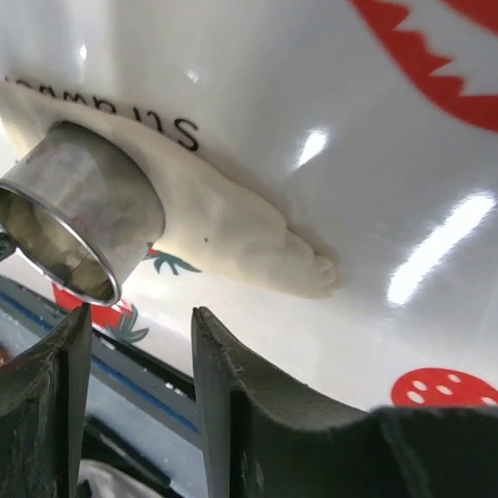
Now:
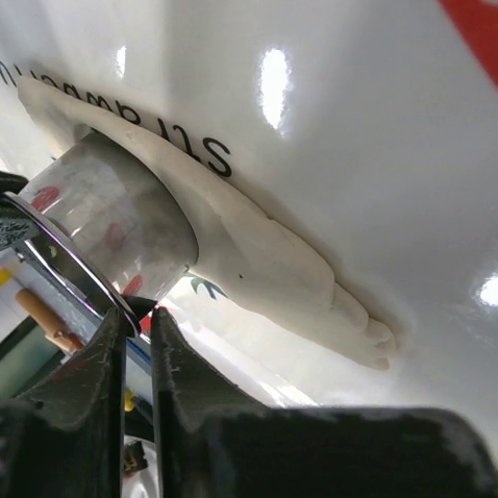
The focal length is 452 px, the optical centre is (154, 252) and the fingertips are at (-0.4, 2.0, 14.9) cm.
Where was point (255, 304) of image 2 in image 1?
[218, 265]
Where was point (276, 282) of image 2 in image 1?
[238, 236]
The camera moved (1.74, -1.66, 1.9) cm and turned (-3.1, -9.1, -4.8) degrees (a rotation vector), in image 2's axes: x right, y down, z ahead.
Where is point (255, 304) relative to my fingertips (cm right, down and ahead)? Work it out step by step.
Same point in image 1: (218, 265)
Lens distortion: small
Corrected for the turn = (218, 265) rotated by (3.1, 9.1, 4.8) degrees = (293, 249)
Parallax in y = 249 - 304 = -55 px
Pixels from centre = 249 - 252 = -3 px
Depth = (focal length * move down - pixels from centre * move ahead) / parallax = (452 * (-1.66) - (-3) * 1.9) / (-55) = (-750.32 - (-5.7)) / (-55) = -744.62 / (-55) = 13.5 cm
Right of the camera = (x - centre x) * depth / focal length = (255 - 154) * 13.5 / 452 = 3.0 cm
Down from the camera = (y - centre y) * depth / focal length = (304 - 252) * 13.5 / 452 = 1.6 cm
From the fingertips = (right, down, depth) - fingertips = (3.0, 1.6, 13.5) - (-0.4, 2.0, 14.9) = (3.4, -0.4, -1.4) cm
Would the fingertips close on that exact spot? maybe
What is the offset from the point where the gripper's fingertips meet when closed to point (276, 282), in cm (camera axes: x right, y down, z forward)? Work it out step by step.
Same point in image 1: (238, 236)
Lens distortion: small
Corrected for the turn = (238, 236) rotated by (3.1, 9.1, 4.8) degrees = (318, 221)
Parallax in y = 221 - 282 = -61 px
Pixels from centre = 221 - 252 = -31 px
Depth = (focal length * move down - pixels from centre * move ahead) / parallax = (452 * (-1.66) - (-31) * 1.9) / (-61) = (-750.32 - (-58.9)) / (-61) = -691.42 / (-61) = 11.3 cm
Right of the camera = (x - centre x) * depth / focal length = (276 - 154) * 11.3 / 452 = 3.1 cm
Down from the camera = (y - centre y) * depth / focal length = (282 - 252) * 11.3 / 452 = 0.8 cm
From the fingertips = (right, down, depth) - fingertips = (3.1, 0.8, 11.3) - (-0.4, 2.0, 14.9) = (3.5, -1.2, -3.6) cm
Would the fingertips close on that exact spot? no
